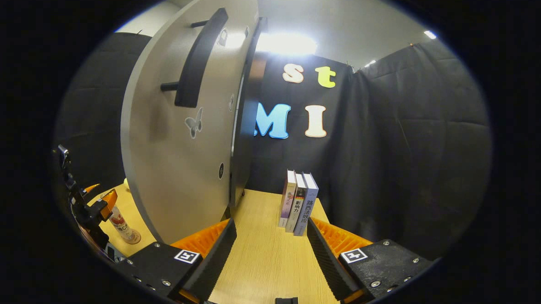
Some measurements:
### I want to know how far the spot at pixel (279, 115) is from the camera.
101.8 centimeters

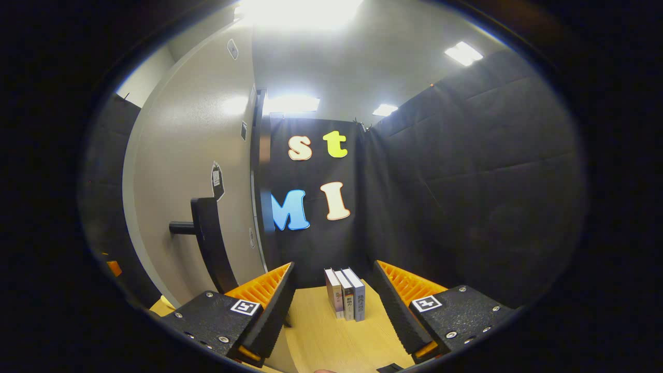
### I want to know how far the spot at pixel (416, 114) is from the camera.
80.9 centimeters

